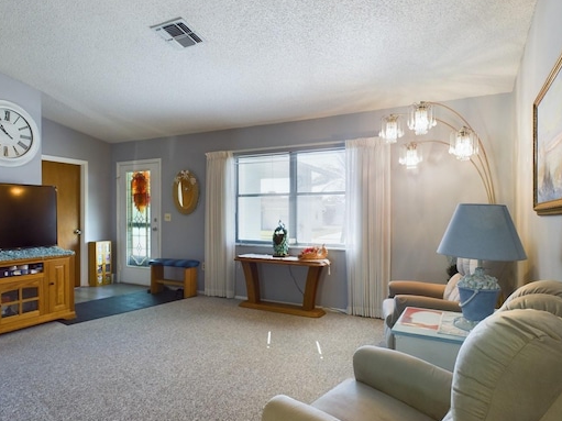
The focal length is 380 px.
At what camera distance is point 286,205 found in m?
5.06

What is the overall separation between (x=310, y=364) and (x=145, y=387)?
1.26m

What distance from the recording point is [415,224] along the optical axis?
4.27m

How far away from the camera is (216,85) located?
401cm

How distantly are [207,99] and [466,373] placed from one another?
4.07 meters

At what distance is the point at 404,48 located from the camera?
308cm

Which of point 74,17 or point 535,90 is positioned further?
point 74,17

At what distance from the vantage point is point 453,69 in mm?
3408

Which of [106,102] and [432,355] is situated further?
[106,102]

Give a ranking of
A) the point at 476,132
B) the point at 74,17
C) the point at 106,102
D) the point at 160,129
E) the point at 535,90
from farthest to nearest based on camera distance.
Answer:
1. the point at 160,129
2. the point at 106,102
3. the point at 476,132
4. the point at 74,17
5. the point at 535,90

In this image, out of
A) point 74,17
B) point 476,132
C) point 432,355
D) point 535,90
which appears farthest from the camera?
point 476,132

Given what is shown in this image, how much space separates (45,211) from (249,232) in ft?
8.29

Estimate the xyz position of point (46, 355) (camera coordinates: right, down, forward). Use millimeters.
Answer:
(-2003, 1236, 3223)

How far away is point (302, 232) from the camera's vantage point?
16.2ft

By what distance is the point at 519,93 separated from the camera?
3.25 meters

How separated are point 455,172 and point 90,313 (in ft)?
14.6

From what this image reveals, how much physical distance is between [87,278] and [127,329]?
2725 mm

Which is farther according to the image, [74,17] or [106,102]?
[106,102]

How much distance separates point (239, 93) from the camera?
165 inches

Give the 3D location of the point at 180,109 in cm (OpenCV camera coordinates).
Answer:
(-127, -129, 474)

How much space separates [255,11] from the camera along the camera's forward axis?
2751 mm

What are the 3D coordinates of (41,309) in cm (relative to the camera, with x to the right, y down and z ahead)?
(-258, 106, 403)

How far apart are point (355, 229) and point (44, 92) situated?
410cm
